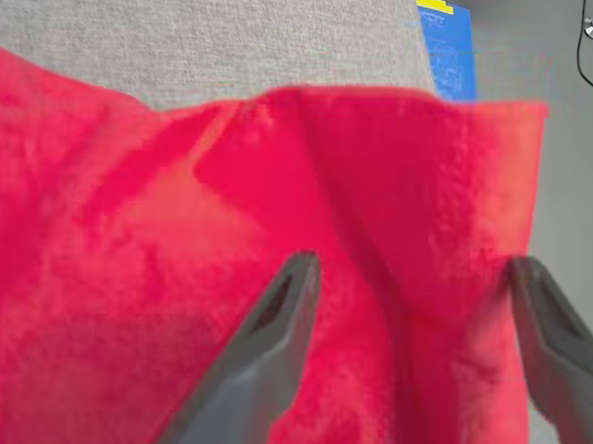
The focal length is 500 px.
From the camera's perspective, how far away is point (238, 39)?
8.12 inches

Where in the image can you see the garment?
(1, 316)

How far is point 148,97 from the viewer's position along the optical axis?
186 mm

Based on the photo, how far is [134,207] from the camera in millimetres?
164

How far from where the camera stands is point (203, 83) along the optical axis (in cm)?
19.6

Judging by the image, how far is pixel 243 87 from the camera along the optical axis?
0.660 ft

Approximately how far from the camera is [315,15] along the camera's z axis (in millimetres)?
224

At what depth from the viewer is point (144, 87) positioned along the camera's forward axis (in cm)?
18.7
